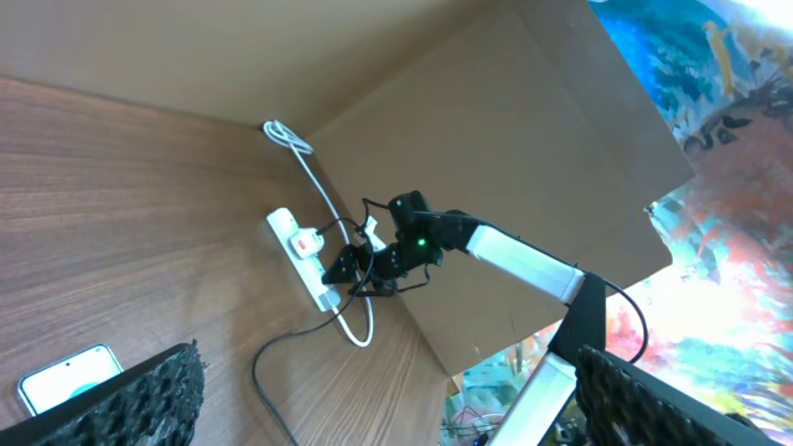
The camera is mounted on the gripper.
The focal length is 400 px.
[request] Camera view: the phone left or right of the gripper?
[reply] Left.
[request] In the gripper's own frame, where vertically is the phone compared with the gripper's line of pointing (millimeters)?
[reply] Down 174 millimetres.
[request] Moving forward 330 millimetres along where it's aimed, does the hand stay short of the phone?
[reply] No.
